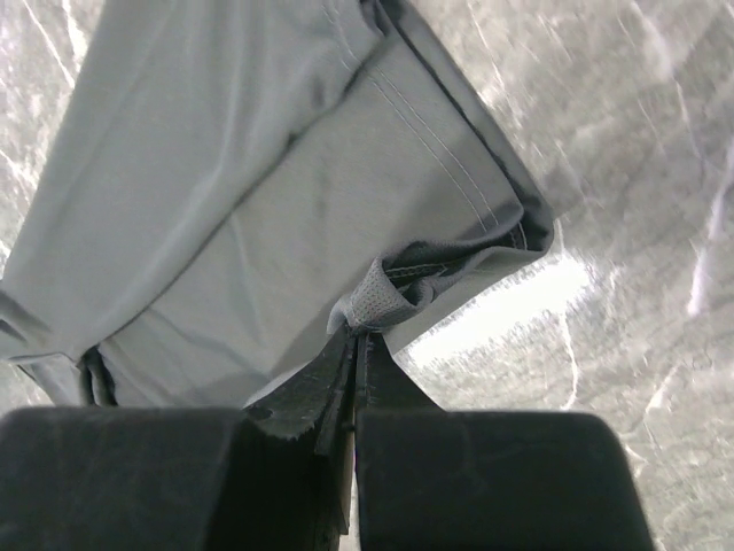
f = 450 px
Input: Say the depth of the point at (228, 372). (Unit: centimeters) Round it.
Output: 32 centimeters
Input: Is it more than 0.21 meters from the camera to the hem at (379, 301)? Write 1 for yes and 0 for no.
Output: 0
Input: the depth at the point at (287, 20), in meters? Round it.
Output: 0.19 meters
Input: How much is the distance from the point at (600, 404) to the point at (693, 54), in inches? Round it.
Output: 5 inches
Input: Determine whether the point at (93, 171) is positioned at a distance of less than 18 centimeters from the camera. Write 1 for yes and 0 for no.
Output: 0
